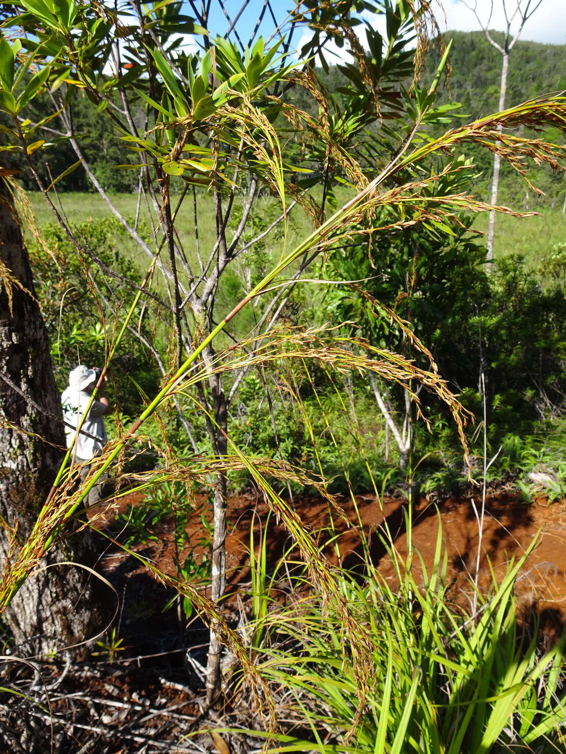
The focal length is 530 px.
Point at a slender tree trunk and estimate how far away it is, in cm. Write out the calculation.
Position in the image: (218, 543)
Opposite edges: (212, 356), (215, 703)
Span in pixels = √((215 − 212)² + (703 − 356)²) = 347 px
Actual span ≈ 169.6 cm
Distance from the camera = focal length × actual span / span in pixels = 530 × 169.6 / 347 = 259.0 cm
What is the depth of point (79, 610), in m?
2.936
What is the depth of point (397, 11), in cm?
244.3
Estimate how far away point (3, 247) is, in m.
2.577
